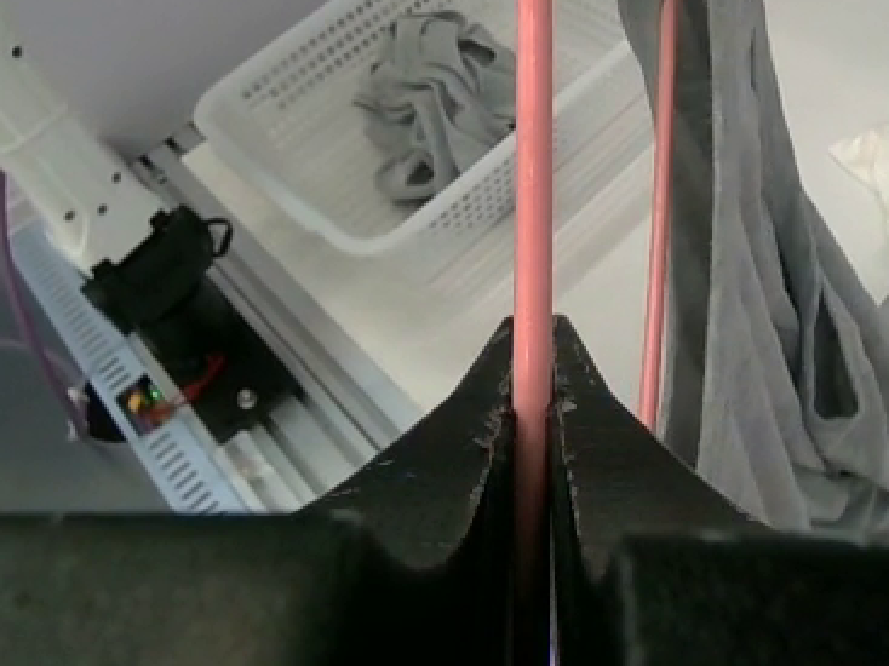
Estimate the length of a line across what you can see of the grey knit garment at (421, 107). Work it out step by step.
True size ≈ 13.4 cm
Edges: (381, 148), (492, 37)
Size in pixels = sqrt((492 - 381)^2 + (148 - 37)^2) = 157 px
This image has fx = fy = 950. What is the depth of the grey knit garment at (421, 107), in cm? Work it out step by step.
Distance from the camera = focal length * true size / size in pixels = 950 * 13.4 / 157 = 81.1 cm
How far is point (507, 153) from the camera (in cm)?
68.0
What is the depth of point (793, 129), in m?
0.777
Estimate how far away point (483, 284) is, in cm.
73.2
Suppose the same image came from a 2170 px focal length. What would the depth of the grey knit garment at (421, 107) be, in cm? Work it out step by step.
Distance from the camera = focal length * true size / size in pixels = 2170 * 13.4 / 157 = 185.2 cm
